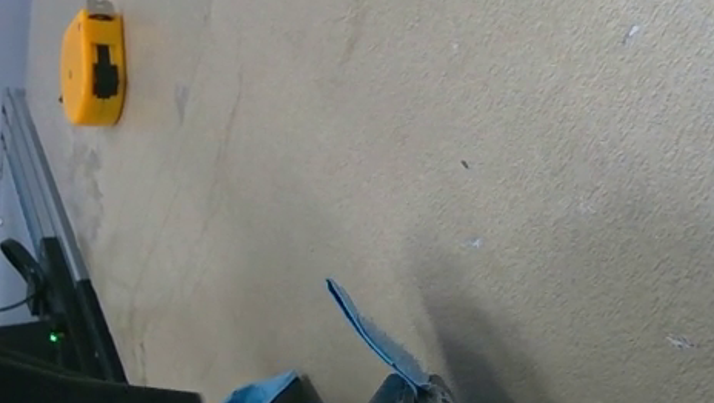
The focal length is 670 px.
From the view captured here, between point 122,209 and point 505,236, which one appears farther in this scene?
point 122,209

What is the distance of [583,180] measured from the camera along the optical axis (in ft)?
0.412

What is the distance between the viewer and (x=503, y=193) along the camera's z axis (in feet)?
0.472

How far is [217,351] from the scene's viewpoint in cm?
28.2

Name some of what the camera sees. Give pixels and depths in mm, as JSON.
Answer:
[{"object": "orange tape measure", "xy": [94, 65], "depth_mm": 360}]

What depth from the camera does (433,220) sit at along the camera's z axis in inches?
6.45

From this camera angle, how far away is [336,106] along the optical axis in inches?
7.79

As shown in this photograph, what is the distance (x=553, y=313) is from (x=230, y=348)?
168 millimetres

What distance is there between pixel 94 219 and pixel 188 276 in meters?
0.163

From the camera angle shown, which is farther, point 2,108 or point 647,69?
point 2,108

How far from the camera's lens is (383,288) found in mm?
182

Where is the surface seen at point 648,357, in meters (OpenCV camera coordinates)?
(0.053, 0.028, 0.115)

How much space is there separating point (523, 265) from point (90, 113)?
0.981 ft

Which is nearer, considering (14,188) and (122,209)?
(122,209)

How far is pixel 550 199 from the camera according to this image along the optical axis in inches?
5.23

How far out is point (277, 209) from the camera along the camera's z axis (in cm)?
23.2

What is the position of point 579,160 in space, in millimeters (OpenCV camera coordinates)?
(43, -8, 126)

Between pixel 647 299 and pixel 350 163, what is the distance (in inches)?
3.91
